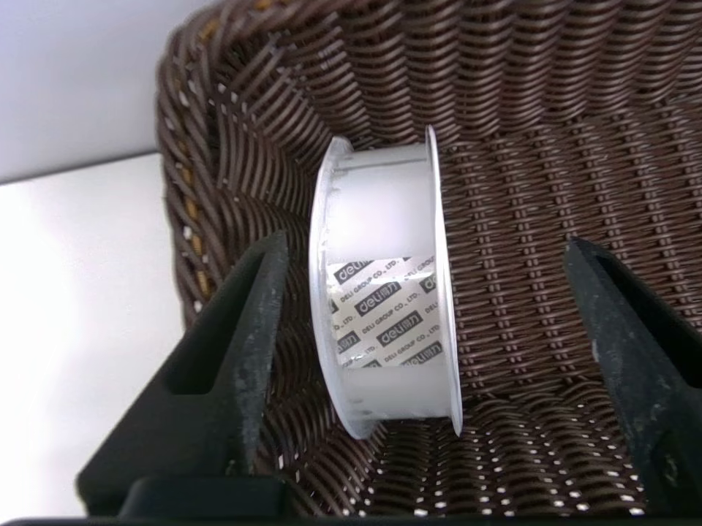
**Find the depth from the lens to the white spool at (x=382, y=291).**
about 5.1 inches

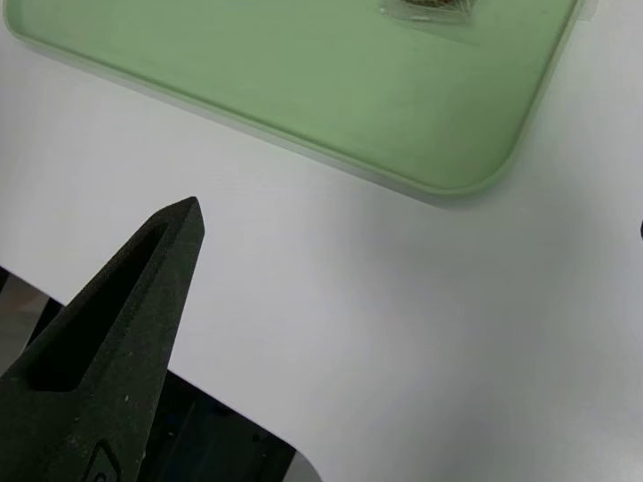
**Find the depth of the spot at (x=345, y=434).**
about 11.1 inches

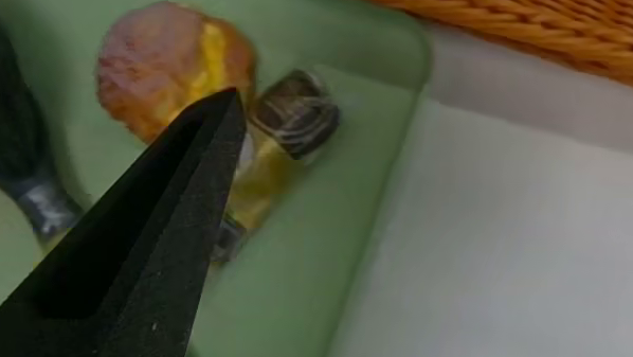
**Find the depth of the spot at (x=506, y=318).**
about 13.2 inches

